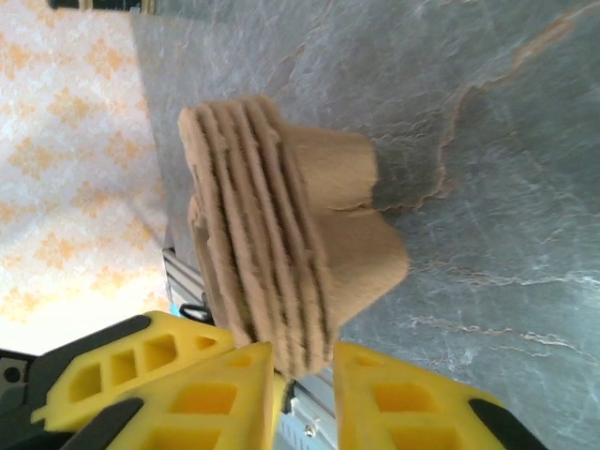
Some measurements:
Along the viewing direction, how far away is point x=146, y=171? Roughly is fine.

625 mm

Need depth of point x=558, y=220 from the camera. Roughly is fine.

129 mm

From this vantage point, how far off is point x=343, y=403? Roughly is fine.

75 mm

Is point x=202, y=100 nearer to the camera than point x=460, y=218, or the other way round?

point x=460, y=218

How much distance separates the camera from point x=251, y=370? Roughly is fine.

74 mm

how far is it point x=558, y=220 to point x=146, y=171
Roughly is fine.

618 mm

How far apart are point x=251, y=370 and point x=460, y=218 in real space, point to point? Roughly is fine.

122 mm

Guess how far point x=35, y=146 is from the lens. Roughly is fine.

531 mm

